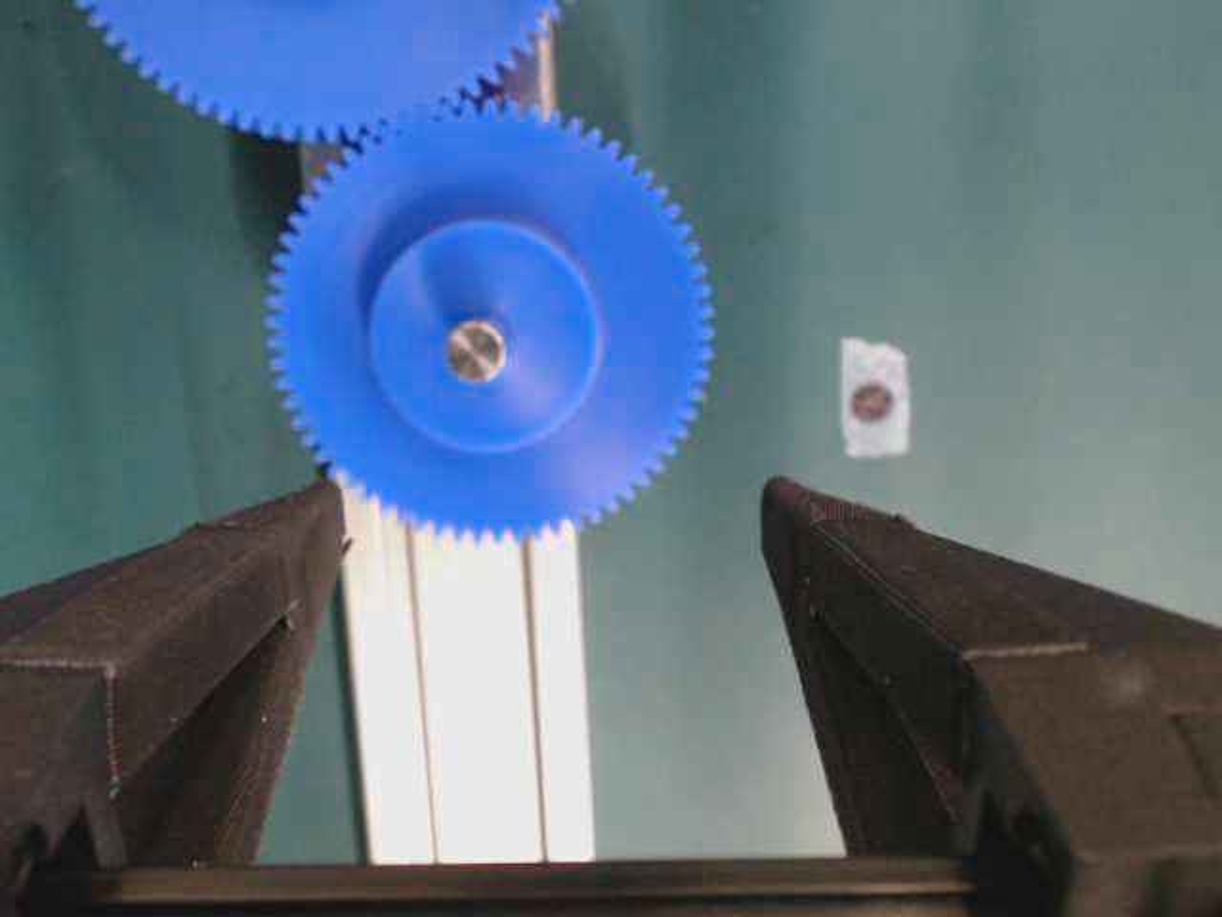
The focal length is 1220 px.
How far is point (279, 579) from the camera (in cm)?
14.0
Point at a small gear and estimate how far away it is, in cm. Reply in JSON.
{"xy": [489, 323], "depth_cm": 26.3}
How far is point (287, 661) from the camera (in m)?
0.144
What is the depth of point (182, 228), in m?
0.326
